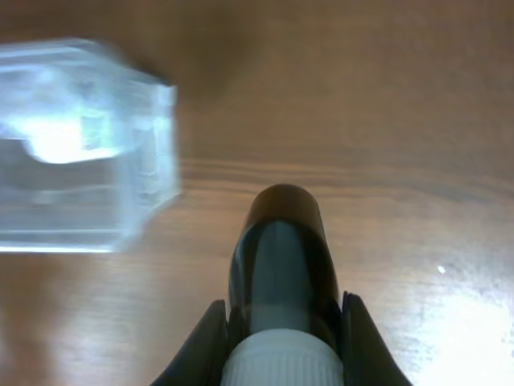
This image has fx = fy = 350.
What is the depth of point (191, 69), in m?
0.293
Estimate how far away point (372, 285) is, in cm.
30.4
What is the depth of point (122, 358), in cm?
37.2
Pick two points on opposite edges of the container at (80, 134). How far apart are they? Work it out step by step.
Physical size ≈ 20.5 cm
Edges: (50, 41), (50, 251)
Size in the image = 251 - 41 = 210 px
